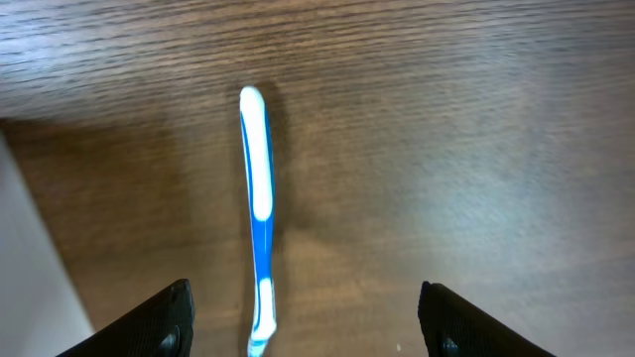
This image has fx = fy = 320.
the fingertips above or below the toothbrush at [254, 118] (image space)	below
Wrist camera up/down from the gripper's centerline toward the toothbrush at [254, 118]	up
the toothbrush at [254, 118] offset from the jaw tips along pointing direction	3 centimetres
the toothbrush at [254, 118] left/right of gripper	left
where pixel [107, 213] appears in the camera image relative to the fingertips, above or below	above
